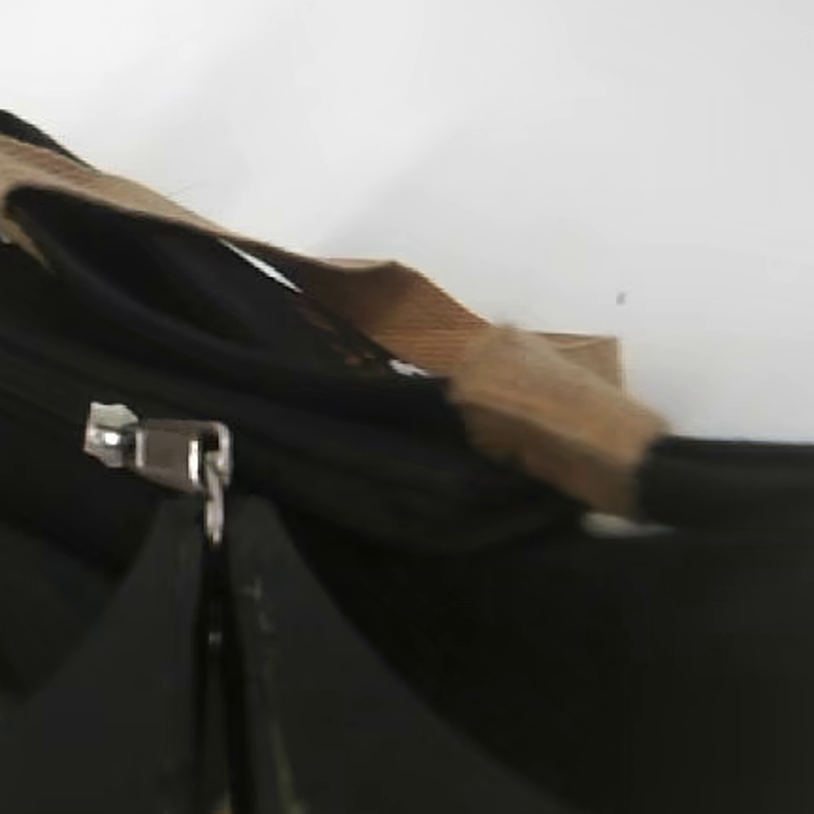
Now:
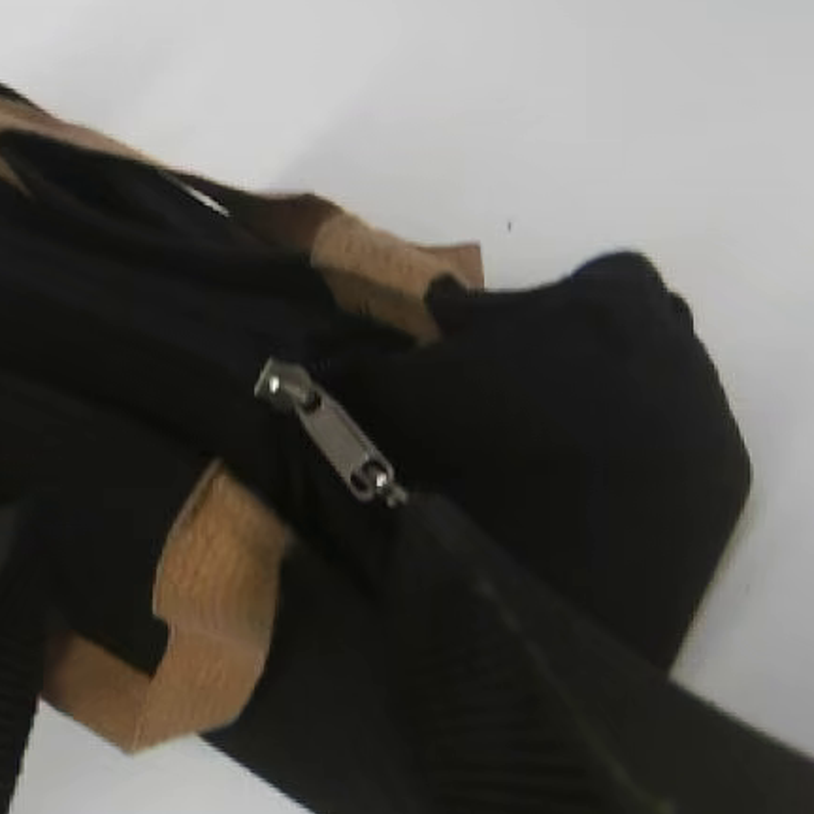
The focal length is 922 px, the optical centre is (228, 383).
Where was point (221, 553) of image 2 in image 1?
out of view
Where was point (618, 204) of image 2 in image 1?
[764, 281]
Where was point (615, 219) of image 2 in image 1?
[760, 299]
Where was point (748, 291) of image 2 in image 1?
out of view
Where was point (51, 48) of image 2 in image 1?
[72, 81]
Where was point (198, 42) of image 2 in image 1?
[240, 77]
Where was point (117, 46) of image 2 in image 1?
[147, 80]
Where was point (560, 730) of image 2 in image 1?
on the gripper
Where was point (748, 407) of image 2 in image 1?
out of view
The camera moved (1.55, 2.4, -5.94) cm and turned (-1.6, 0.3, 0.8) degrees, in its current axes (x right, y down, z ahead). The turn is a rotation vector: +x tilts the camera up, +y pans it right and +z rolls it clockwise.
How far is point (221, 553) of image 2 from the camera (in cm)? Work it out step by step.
In image 1: out of view, so can't triangulate
Depth by eye: about 19.0 cm
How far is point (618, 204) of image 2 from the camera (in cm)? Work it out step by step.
In image 1: (764, 281)
Lens distortion: small
Without the rotation = (764, 281) rotated by (1.6, -0.3, -0.8) degrees = (758, 248)
Parallax in x = 758 - 618 = 140 px
Pixels from centre = 758 - 228 = 530 px
Depth = (focal length * move right - pixels from centre * move ahead) / parallax = (922 * 1.55 - 530 * (-5.94)) / 140 = (1429.1 - (-3148.2)) / 140 = 4577.3 / 140 = 32.7 cm
